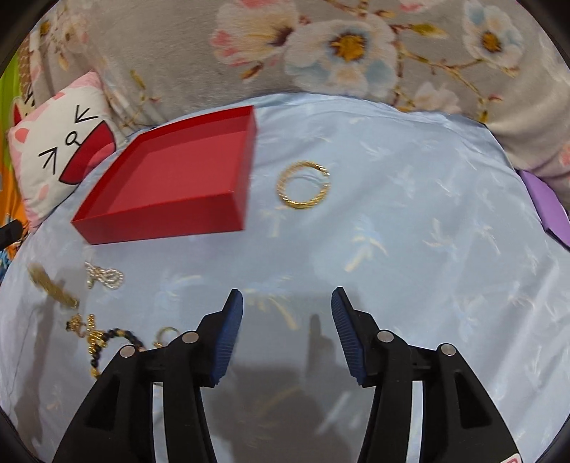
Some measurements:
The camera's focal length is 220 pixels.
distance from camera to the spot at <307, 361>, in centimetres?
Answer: The camera is 13.0 cm from the spot at <307, 361>.
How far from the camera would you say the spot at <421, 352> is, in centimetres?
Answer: Around 6.7 cm.
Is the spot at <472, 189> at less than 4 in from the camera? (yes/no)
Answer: no
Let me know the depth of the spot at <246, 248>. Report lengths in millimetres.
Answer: Looks like 202 mm.
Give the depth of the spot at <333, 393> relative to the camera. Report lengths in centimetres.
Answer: Roughly 11.3 cm from the viewpoint.
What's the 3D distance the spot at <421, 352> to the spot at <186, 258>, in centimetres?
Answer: About 20.2 cm apart.
